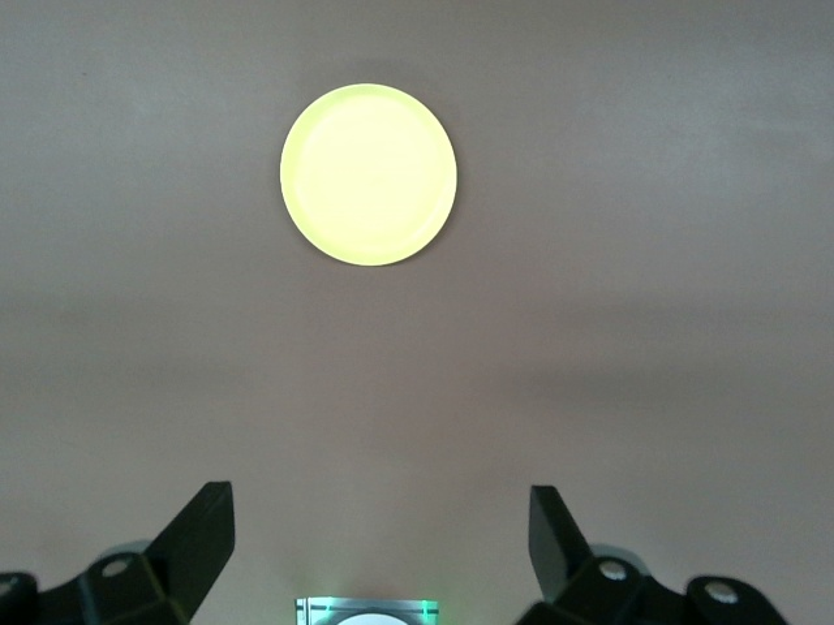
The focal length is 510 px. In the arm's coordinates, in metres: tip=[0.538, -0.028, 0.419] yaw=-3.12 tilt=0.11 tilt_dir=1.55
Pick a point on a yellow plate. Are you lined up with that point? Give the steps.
Yellow plate: at (369, 172)
Spot straight below the gripper: (408, 283)
Offset right in the picture ≈ -0.040 m
Offset up in the picture ≈ 0.123 m
Picture right, in the arm's axes = (cos(yaw), sin(yaw)) = (cos(-3.12), sin(-3.12)) = (-1.000, -0.022)
Picture up, in the arm's axes = (-sin(yaw), cos(yaw)) = (0.022, -1.000)
Move = offset right * picture right + offset up * picture up = -0.040 * (-1.000, -0.022) + 0.123 * (0.022, -1.000) = (0.043, -0.122) m
Goal = tip + move = (0.538, -0.028) + (0.043, -0.122) = (0.581, -0.150) m
Distance to move = sqrt(0.043^2 + (-0.122)^2) = 0.129 m
Lined up (within 0.02 m)? 0.129 >= 0.02, so no
